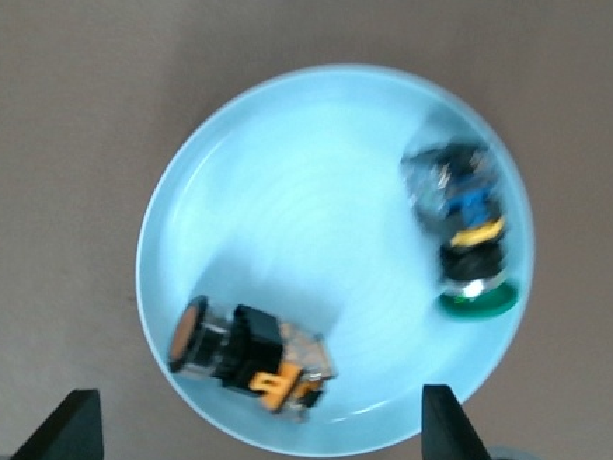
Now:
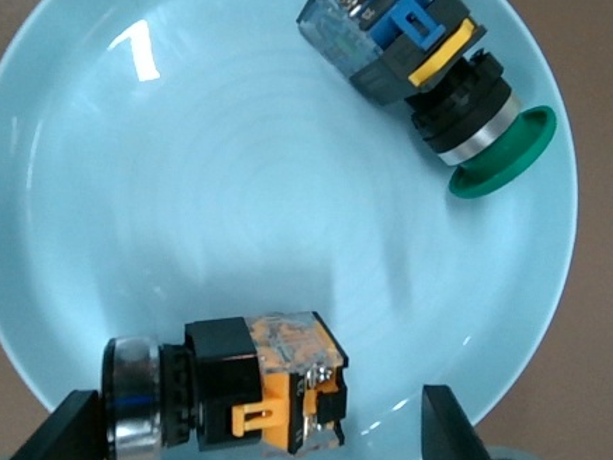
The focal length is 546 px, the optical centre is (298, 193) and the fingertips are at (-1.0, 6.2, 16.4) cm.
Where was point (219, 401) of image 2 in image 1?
[252, 364]
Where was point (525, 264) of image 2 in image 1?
[455, 367]
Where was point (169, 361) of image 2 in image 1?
[235, 326]
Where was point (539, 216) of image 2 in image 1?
[477, 344]
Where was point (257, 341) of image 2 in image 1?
[283, 338]
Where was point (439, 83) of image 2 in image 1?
[467, 251]
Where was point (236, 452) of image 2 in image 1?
[240, 397]
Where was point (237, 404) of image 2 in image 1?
[263, 371]
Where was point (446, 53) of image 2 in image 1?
[479, 236]
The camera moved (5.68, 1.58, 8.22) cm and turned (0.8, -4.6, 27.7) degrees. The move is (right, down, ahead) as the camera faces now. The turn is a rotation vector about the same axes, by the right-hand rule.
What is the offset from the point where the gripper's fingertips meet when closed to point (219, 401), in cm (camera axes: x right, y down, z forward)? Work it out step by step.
In image 1: (252, 364)
Lens distortion: small
Without the rotation = (252, 364) rotated by (-0.8, 4.6, -27.7) degrees = (381, 364)
Parallax in x = 381 − 219 = 162 px
Pixels from centre = 381 − 298 = 83 px
Depth = (focal length × move right − pixels from centre × move ahead) / parallax = (546 × 5.68 − 83 × 8.22) / 162 = (3101.28 − 682.26) / 162 = 2419.02 / 162 = 14.9 cm
Right of the camera = (x − centre x) × depth / focal length = (219 − 298) × 14.9 / 546 = -2.2 cm
Down from the camera = (y − centre y) × depth / focal length = (401 − 193) × 14.9 / 546 = 5.7 cm
From the fingertips = (right, down, depth) − fingertips = (-2.2, 5.7, 14.9) − (-1.0, 6.2, 16.4) = (-1.2, -0.5, -1.5) cm
Would closing now pinch that exact spot? yes
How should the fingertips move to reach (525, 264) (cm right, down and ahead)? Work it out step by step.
In image 1: (455, 367)
Lens distortion: small
Without the rotation = (455, 367) rotated by (-0.8, 4.6, -27.7) degrees = (571, 274)
Parallax in x = 571 − 525 = 46 px
Pixels from centre = 571 − 298 = 273 px
Depth = (focal length × move right − pixels from centre × move ahead) / parallax = (546 × 5.68 − 273 × 8.22) / 46 = (3101.28 − 2244.06) / 46 = 857.22 / 46 = 18.6 cm
Right of the camera = (x − centre x) × depth / focal length = (525 − 298) × 18.6 / 546 = 7.7 cm
Down from the camera = (y − centre y) × depth / focal length = (264 − 193) × 18.6 / 546 = 2.4 cm
From the fingertips = (right, down, depth) − fingertips = (7.7, 2.4, 18.6) − (-1.0, 6.2, 16.4) = (8.7, -3.8, 2.2) cm
Would closing now pinch that exact spot? no
